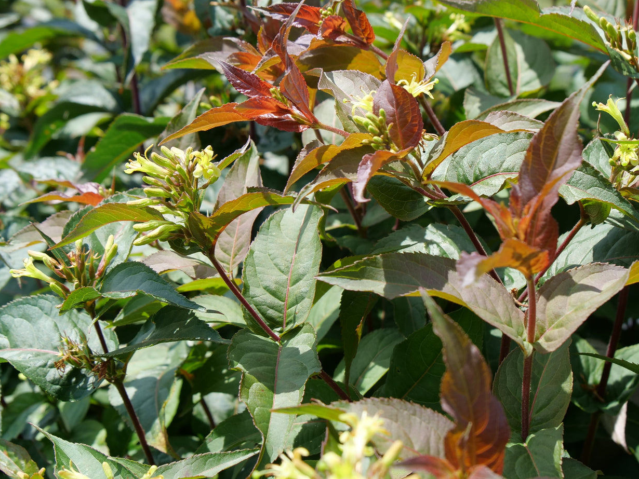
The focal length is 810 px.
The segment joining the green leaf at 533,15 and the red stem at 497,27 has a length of 10 cm.
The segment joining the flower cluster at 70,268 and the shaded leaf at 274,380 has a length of 11 cm.
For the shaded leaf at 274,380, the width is 3 cm.
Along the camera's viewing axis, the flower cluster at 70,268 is 35 cm out.
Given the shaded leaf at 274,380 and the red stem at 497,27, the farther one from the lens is the red stem.
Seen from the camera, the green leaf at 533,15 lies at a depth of 34 cm.
